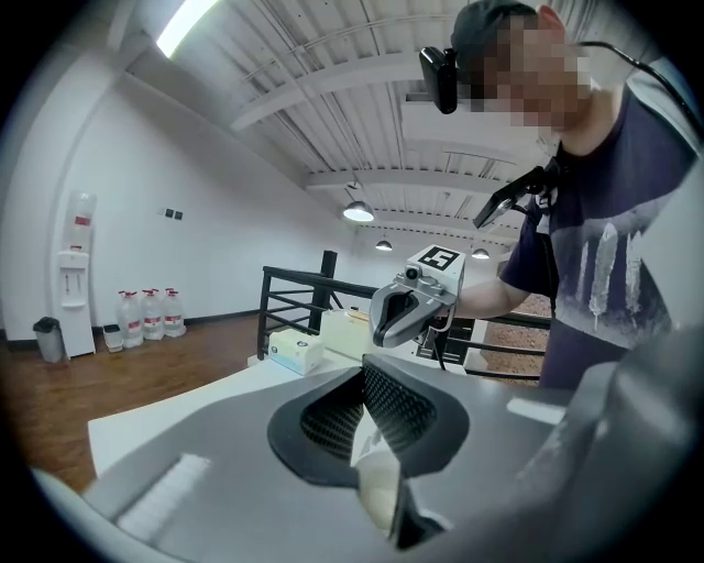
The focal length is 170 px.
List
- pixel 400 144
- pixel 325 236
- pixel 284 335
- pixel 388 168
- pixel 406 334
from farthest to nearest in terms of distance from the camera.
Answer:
1. pixel 325 236
2. pixel 388 168
3. pixel 400 144
4. pixel 284 335
5. pixel 406 334

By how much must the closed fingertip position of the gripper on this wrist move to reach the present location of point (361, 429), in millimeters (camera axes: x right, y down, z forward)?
(2, 225, 134)

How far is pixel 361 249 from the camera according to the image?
4386mm

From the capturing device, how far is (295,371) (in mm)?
392

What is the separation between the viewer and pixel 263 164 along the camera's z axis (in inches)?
77.60

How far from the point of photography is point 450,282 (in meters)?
0.22

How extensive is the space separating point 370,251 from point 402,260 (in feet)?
2.83

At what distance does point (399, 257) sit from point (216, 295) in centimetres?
386.5

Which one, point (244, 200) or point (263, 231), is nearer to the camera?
point (244, 200)

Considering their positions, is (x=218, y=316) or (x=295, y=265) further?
(x=295, y=265)

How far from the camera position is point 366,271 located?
14.101ft

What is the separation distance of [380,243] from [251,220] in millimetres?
2886

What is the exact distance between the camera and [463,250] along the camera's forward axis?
3.85 metres

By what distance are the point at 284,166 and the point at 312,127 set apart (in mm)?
913

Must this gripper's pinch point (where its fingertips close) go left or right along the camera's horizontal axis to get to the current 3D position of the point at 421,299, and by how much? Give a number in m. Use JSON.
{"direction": "right", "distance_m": 0.084}

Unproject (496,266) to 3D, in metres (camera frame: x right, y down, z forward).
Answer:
(3.793, -0.334, 3.674)

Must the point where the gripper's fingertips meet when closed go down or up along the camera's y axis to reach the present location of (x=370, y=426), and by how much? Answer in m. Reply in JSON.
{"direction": "down", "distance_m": 0.226}

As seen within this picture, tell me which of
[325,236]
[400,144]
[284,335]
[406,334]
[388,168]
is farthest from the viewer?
[325,236]

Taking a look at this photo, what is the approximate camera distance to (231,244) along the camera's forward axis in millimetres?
1915

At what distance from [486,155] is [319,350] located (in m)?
2.13

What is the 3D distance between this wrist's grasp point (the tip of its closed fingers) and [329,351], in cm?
49.2

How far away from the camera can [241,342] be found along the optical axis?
5.684ft

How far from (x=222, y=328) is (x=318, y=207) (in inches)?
109.98

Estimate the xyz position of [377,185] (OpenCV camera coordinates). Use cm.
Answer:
(34.6, -148.4, 239.9)

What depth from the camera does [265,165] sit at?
2.01 m

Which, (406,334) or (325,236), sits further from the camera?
(325,236)

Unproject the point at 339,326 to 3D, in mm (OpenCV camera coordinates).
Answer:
(-55, 155, 532)
